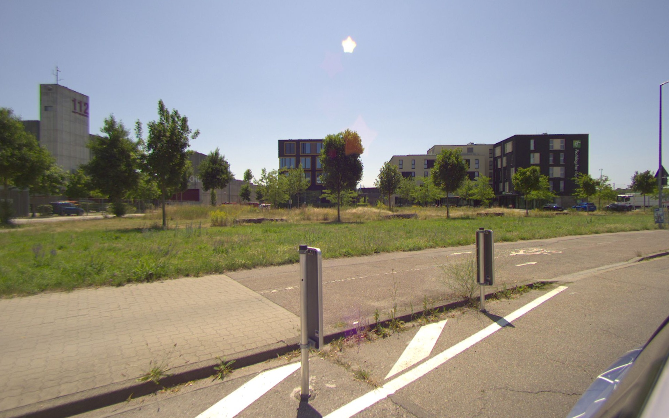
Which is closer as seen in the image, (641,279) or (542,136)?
(641,279)

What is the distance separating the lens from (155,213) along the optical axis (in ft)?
92.4

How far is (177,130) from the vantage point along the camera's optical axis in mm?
20241

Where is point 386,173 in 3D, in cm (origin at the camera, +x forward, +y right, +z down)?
(4647, 696, -454)

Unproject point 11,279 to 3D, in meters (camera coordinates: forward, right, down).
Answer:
(5.58, -5.24, 1.10)

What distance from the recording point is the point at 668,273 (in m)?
7.36

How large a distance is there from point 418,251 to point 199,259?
18.8ft

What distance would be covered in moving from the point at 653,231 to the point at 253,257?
2006 centimetres

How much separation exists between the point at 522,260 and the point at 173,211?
27.6 meters

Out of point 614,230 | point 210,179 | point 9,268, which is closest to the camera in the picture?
point 9,268

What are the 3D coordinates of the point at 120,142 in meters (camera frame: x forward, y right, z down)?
(31.71, -19.75, -5.93)

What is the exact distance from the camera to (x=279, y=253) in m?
8.04

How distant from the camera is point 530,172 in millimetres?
37963

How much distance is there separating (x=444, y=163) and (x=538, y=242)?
2086 centimetres

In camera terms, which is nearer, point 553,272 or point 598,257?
point 553,272

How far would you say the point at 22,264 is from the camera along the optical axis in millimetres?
7051

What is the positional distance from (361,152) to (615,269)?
2116 centimetres

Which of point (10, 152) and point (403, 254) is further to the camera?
point (10, 152)

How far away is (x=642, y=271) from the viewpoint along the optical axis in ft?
25.1

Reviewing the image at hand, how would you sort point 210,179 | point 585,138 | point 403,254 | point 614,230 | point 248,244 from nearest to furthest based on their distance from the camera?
point 403,254
point 248,244
point 614,230
point 210,179
point 585,138

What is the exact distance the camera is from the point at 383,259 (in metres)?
8.47

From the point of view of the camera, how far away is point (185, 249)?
9.76m

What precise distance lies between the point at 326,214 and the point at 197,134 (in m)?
12.2
